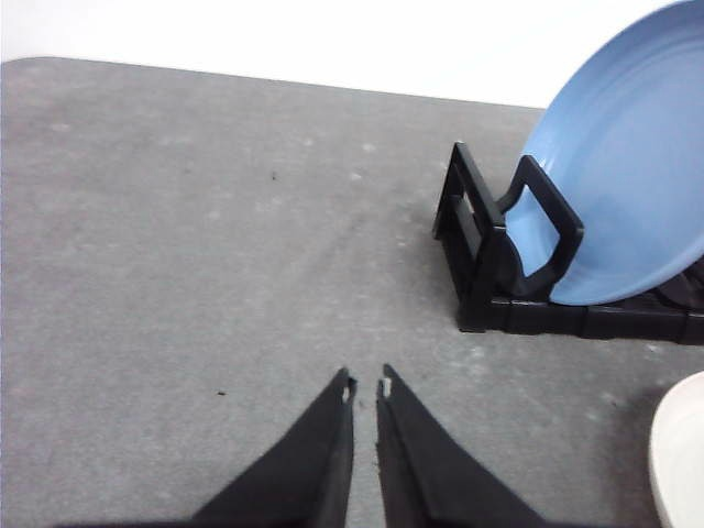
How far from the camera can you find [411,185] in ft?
1.580

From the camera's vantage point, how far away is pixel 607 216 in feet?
1.108

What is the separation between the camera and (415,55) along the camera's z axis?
2.228 feet

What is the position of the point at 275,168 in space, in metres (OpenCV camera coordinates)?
(-0.086, -0.090, 0.475)

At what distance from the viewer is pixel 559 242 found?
310 millimetres

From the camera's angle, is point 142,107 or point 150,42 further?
point 150,42

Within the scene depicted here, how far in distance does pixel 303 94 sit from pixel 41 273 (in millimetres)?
428

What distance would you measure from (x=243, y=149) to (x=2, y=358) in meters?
0.299

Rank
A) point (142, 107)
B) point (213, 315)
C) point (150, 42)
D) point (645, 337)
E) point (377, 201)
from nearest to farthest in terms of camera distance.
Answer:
point (213, 315), point (645, 337), point (377, 201), point (142, 107), point (150, 42)

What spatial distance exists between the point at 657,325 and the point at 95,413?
0.336 meters

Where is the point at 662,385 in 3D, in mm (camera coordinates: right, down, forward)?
(180, 74, 305)

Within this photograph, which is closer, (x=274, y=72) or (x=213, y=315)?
(x=213, y=315)

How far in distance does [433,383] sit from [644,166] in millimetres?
196

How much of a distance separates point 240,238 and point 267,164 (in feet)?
0.424

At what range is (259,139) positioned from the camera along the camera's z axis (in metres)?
0.527

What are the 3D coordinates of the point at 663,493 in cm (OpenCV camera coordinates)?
(12.8, 9.9, 21.6)

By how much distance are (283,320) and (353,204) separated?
0.531ft

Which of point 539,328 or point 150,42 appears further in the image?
point 150,42

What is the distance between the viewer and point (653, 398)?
0.968 ft

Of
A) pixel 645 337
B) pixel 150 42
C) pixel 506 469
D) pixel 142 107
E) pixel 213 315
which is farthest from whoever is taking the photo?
pixel 150 42

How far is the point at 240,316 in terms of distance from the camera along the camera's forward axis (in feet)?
1.010

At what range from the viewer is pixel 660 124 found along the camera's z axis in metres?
0.322

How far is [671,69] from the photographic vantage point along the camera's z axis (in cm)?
32.5
